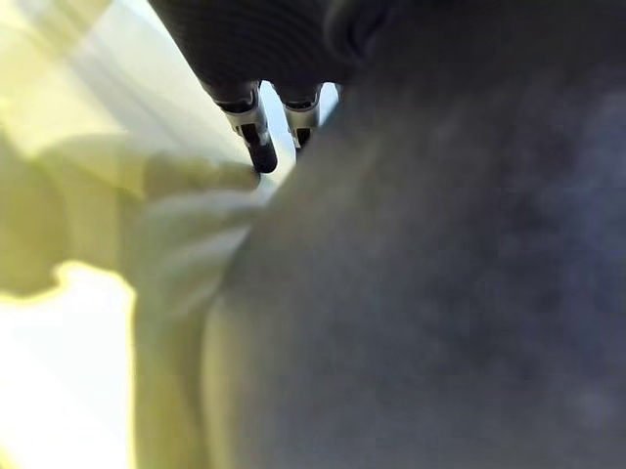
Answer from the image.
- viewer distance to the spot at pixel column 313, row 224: 8 centimetres
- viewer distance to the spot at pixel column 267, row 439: 7 centimetres
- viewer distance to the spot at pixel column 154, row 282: 10 centimetres
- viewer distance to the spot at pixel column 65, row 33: 12 centimetres
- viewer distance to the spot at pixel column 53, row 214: 9 centimetres
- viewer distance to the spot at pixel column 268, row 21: 6 centimetres
